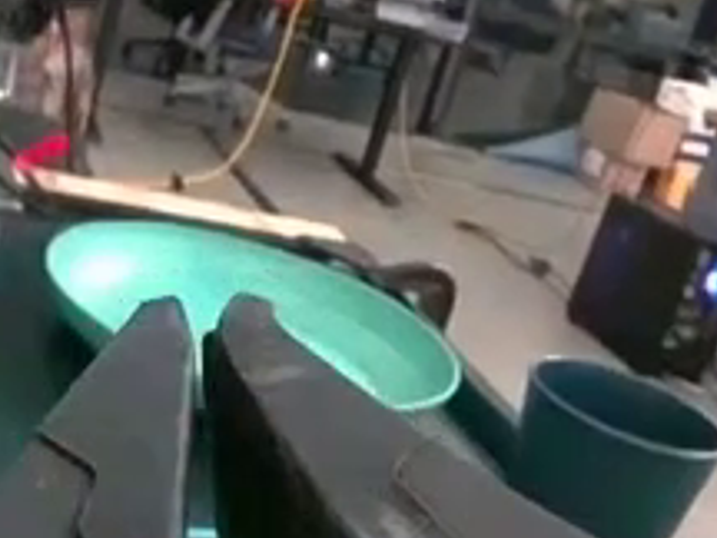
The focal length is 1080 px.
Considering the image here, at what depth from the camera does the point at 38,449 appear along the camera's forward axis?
71 mm

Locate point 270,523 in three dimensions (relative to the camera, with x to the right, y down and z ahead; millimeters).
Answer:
(-7, 18, 81)

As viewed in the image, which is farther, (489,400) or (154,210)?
(154,210)

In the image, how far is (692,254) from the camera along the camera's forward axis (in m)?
3.594

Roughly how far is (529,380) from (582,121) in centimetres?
543.3

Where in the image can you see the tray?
[1,370]

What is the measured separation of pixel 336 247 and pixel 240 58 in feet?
12.596

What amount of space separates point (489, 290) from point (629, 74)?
2271 mm

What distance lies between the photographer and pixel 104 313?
0.652m

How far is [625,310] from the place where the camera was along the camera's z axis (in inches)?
148.81

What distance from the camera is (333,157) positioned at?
504.7 cm

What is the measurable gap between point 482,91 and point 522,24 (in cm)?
36.8

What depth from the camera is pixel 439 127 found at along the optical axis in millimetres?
5498

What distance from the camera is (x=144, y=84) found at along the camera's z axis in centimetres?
474.4

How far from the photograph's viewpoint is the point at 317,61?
16.013 ft

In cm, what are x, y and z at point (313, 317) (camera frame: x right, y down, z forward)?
(-3.4, 3.2, 75.1)
